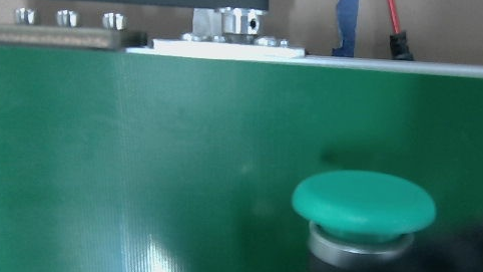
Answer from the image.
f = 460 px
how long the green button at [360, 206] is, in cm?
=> about 4.0 centimetres
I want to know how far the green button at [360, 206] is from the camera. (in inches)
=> about 5.1 inches
